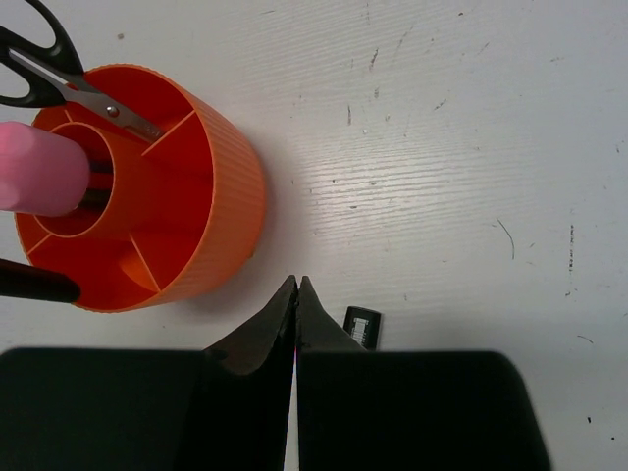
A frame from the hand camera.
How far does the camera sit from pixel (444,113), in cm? 26.5
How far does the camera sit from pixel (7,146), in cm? 16.6
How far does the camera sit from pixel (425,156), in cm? 26.7
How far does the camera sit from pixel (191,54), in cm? 32.3
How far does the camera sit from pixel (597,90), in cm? 24.0
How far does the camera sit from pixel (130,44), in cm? 34.1
